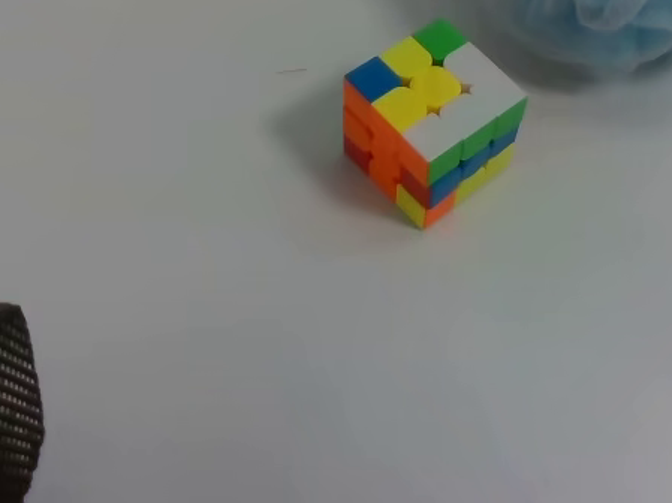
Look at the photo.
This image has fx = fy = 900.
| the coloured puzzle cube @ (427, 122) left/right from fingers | right 1.2 cm |
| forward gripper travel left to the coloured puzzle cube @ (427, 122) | 16.8 cm |
